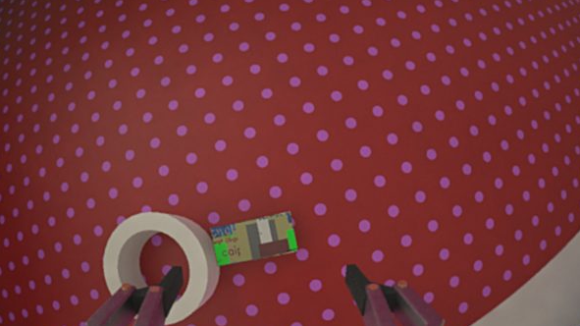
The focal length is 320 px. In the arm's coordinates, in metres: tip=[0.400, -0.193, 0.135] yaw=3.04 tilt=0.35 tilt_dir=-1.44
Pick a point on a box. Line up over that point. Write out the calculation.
Box: at (254, 239)
Going straight down, the gripper lands at: (276, 255)
Offset right in the picture ≈ -0.020 m
Offset up in the picture ≈ 0.017 m
Picture right, in the arm's axes = (cos(yaw), sin(yaw)) = (cos(3.04), sin(3.04)) = (-0.995, 0.101)
Picture up, in the arm's axes = (-sin(yaw), cos(yaw)) = (-0.101, -0.995)
Move = offset right · picture right + offset up · picture up = -0.020 · (-0.995, 0.101) + 0.017 · (-0.101, -0.995) = (0.018, -0.019) m
New position = tip + move = (0.400, -0.193) + (0.018, -0.019) = (0.418, -0.212) m
Distance to move = √(0.018² + (-0.019)²) = 0.026 m
Lined up to begin with (within 0.02 m)? 0.026 ≥ 0.02, so no
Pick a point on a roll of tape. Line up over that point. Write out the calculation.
Roll of tape: at (131, 247)
Going straight down, the gripper lands at: (276, 255)
Offset right in the picture ≈ -0.147 m
Offset up in the picture ≈ 0.003 m
Picture right, in the arm's axes = (cos(yaw), sin(yaw)) = (cos(3.04), sin(3.04)) = (-0.995, 0.101)
Picture up, in the arm's axes = (-sin(yaw), cos(yaw)) = (-0.101, -0.995)
Move = offset right · picture right + offset up · picture up = -0.147 · (-0.995, 0.101) + 0.003 · (-0.101, -0.995) = (0.146, -0.018) m
New position = tip + move = (0.400, -0.193) + (0.146, -0.018) = (0.546, -0.211) m
Distance to move = √(0.146² + (-0.018)²) = 0.147 m
Lined up to begin with (within 0.02 m)? 0.147 ≥ 0.02, so no
